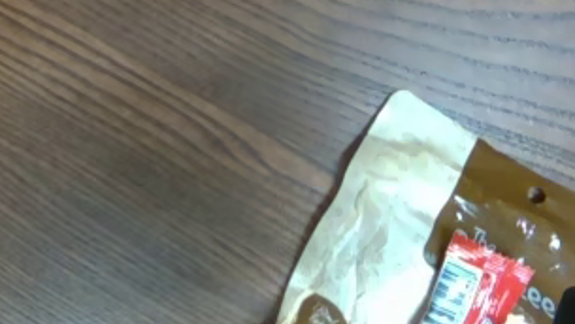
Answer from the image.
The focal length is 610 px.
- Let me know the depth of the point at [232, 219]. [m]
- 0.30 m
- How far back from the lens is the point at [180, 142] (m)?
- 0.29 m
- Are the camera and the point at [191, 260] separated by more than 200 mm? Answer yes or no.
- yes
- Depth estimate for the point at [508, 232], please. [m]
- 0.28 m
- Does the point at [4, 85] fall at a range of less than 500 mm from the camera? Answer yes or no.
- yes
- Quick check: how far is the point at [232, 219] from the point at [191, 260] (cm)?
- 3 cm
